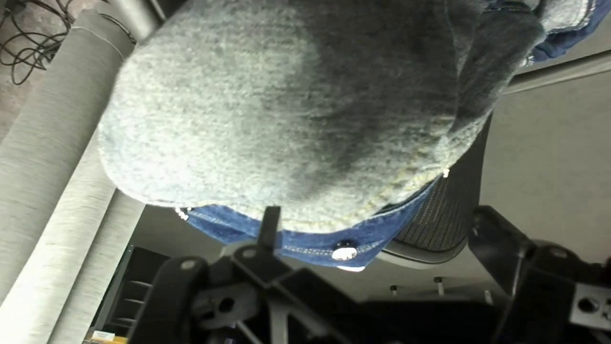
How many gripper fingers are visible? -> Two gripper fingers are visible.
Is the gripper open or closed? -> Open.
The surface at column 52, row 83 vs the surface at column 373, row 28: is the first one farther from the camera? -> yes
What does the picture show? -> Faded and dark blue denim fabric hangs over a black mesh-like surface, with black gripper fingers at the bottom, grey panels around it and cables in the top left corner.
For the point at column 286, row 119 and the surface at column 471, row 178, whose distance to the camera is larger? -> the surface at column 471, row 178
